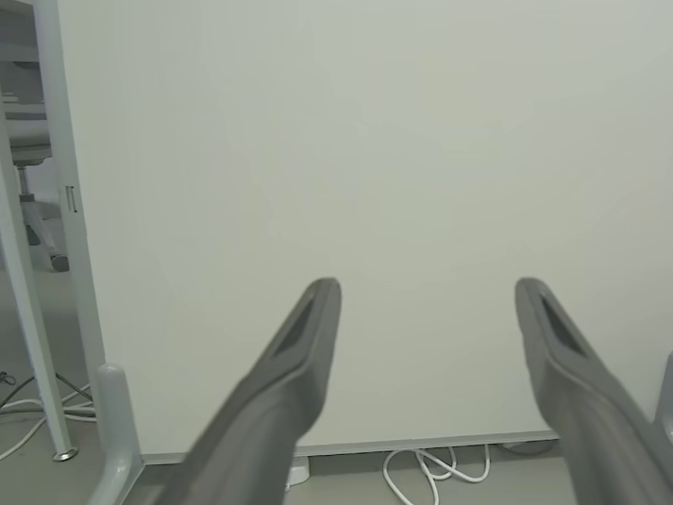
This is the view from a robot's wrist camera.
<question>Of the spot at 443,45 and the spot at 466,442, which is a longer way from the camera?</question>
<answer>The spot at 466,442, by depth.</answer>
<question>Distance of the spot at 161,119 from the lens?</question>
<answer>Roughly 663 millimetres.</answer>
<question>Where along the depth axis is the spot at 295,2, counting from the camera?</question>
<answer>It's 609 millimetres away.</answer>
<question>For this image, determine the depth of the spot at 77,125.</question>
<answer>Roughly 673 millimetres.</answer>
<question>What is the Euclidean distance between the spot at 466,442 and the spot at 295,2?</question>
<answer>Close to 736 millimetres.</answer>
